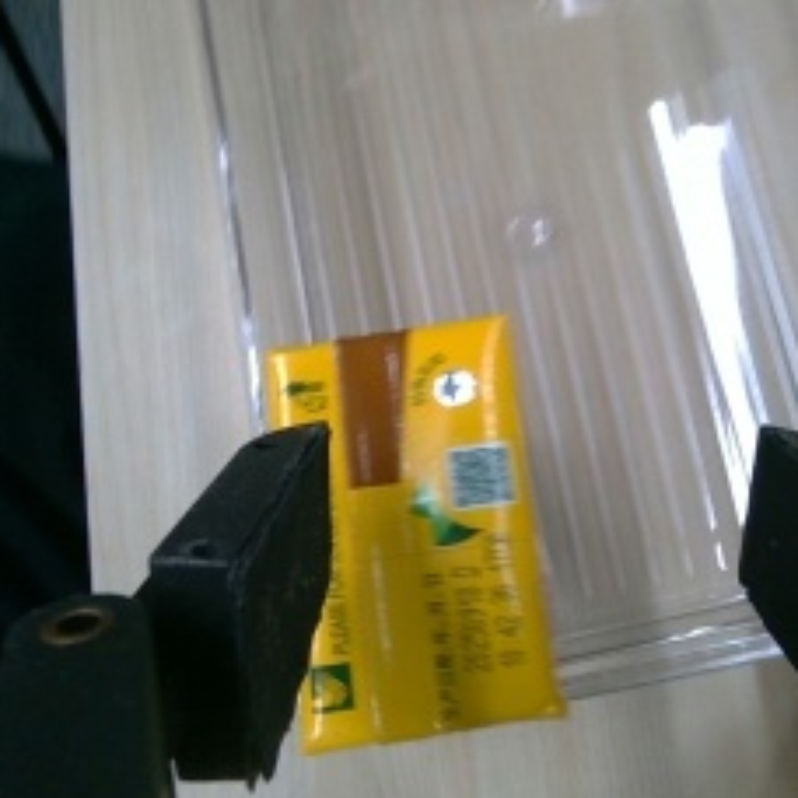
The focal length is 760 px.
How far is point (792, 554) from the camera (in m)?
0.090
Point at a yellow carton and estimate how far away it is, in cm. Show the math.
Position in the image: (432, 649)
Edges: (377, 338), (434, 733)
Size in pixels = √((434 − 377)² + (733 − 338)²) = 399 px
Actual size ≈ 6.4 cm
Distance = focal length × actual size / size in pixels = 760 × 6.4 / 399 = 12.2 cm
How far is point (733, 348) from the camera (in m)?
0.238
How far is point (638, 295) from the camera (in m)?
0.241
